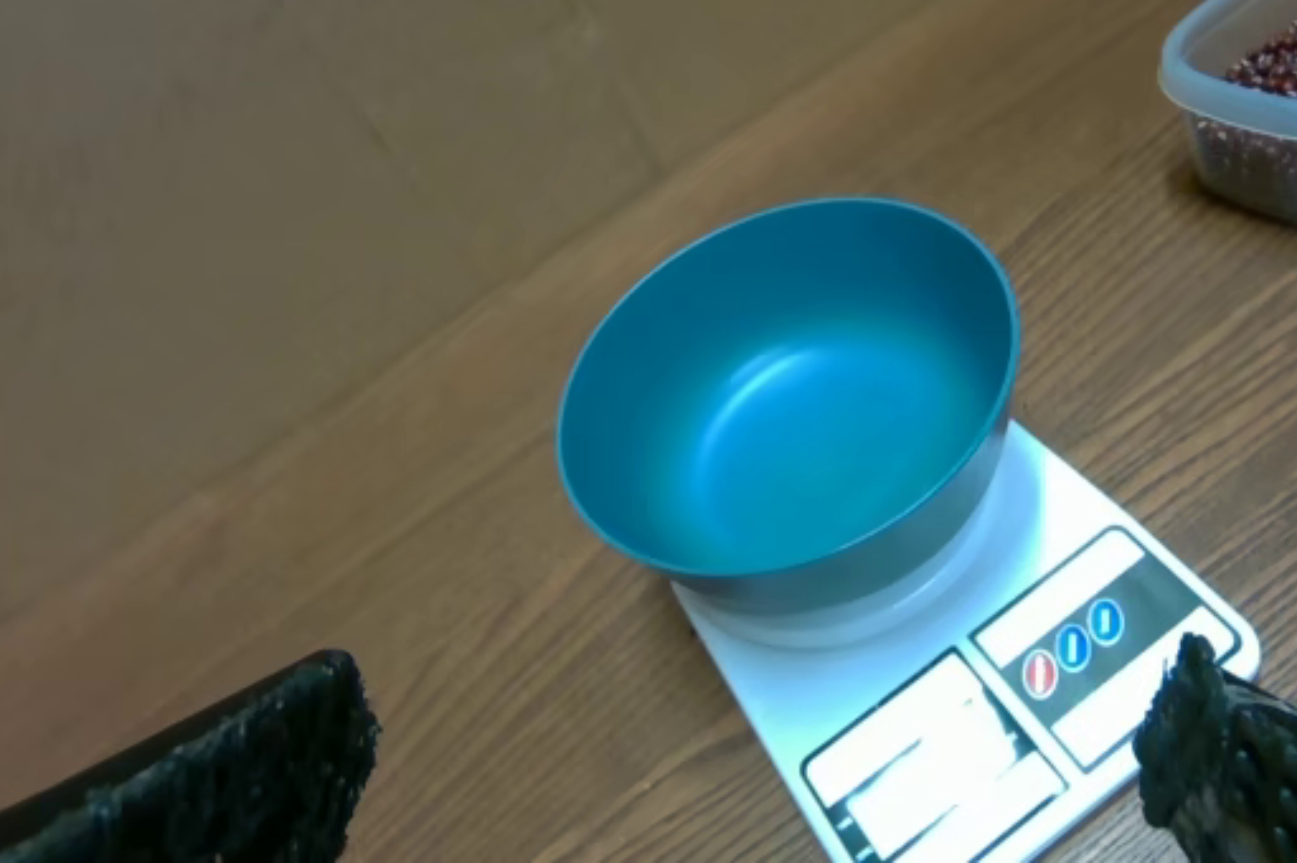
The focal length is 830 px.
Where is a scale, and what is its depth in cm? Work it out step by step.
Position in the image: (942, 699)
Edges: (778, 767), (1161, 546)
Apparent span = sqrt((1161 - 778)^2 + (767 - 546)^2) = 442 px
True span: about 15.3 cm
Depth = focal length * true span / apparent span = 830 * 15.3 / 442 = 28.7 cm
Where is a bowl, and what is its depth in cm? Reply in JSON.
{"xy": [785, 415], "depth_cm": 35.6}
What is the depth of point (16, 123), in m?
0.416
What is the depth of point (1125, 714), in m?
0.260
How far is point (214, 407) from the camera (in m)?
0.533
